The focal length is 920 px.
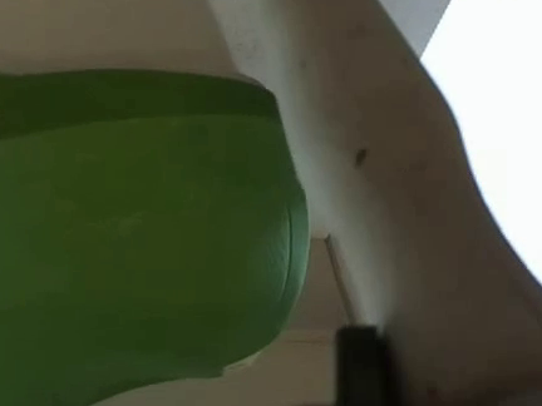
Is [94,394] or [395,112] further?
[94,394]

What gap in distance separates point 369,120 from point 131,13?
27.2 centimetres

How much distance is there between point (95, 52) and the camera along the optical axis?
41.9 cm

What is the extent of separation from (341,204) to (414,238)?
0.079 feet

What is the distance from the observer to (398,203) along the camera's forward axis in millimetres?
180

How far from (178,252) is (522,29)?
1181 millimetres

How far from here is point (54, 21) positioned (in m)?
0.436

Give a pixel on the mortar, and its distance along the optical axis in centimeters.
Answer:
(364,117), 20.2 centimeters

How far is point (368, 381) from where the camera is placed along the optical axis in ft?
0.454

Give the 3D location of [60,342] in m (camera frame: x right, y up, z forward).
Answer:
(-0.106, -0.071, 0.469)

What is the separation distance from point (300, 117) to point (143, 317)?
27.2cm

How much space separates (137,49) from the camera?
1.395 feet

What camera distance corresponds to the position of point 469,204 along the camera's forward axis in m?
0.179

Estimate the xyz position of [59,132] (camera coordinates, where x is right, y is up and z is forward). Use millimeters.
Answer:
(-86, 28, 390)

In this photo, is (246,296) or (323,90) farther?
(246,296)

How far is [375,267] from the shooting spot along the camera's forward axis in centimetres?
17.5

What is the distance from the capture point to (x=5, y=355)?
470mm

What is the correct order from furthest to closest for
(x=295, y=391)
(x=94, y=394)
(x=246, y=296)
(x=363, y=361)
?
(x=295, y=391) → (x=94, y=394) → (x=246, y=296) → (x=363, y=361)
